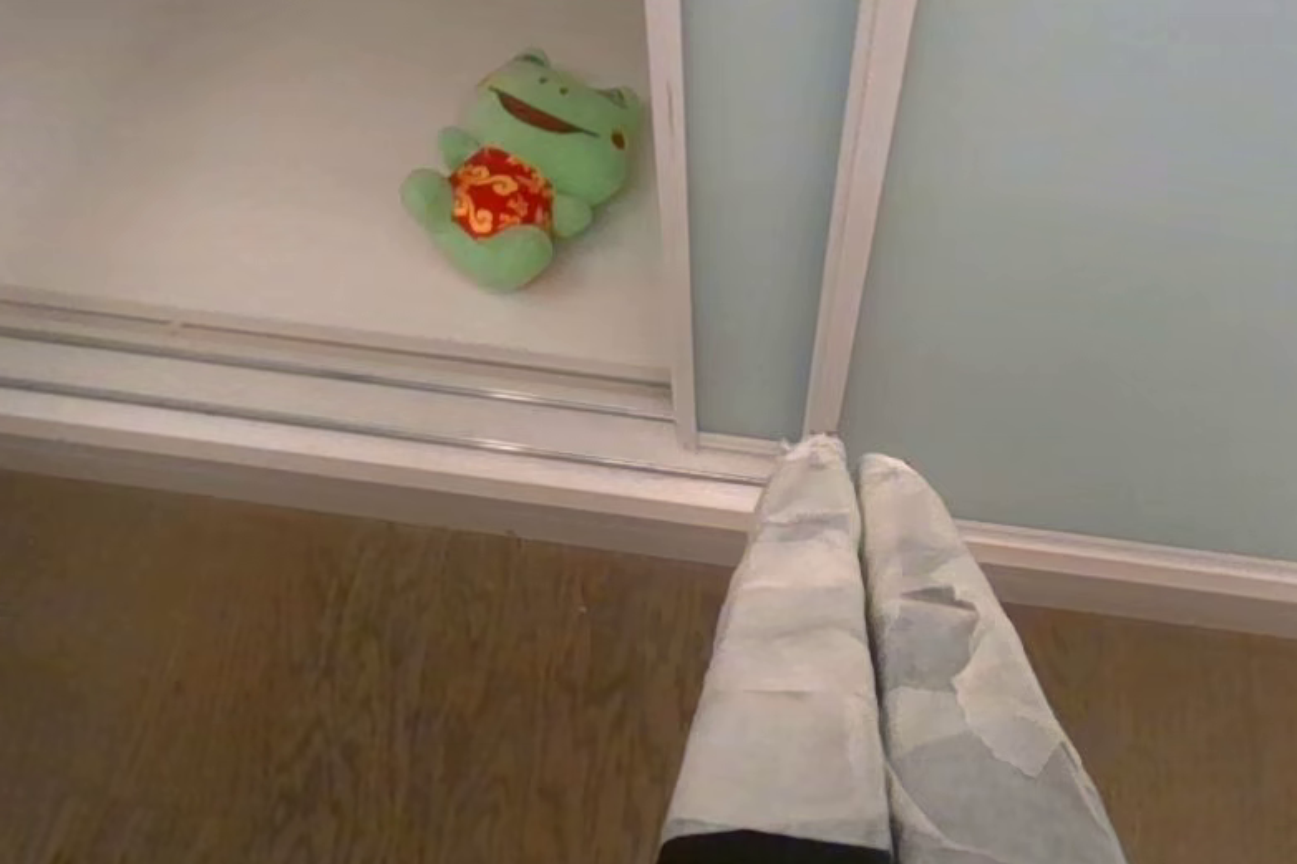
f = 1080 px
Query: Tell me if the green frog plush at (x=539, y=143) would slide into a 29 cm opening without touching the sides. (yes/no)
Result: Yes.
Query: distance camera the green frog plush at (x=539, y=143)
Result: 73.1 cm.
